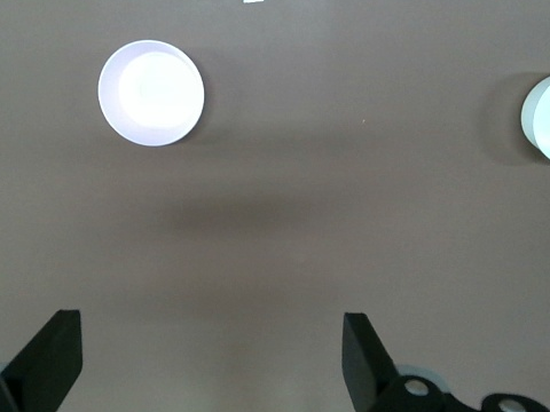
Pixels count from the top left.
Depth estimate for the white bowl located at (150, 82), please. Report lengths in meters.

0.540 meters from the camera.

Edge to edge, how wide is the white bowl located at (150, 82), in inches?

I'd put it at 4.8 inches.

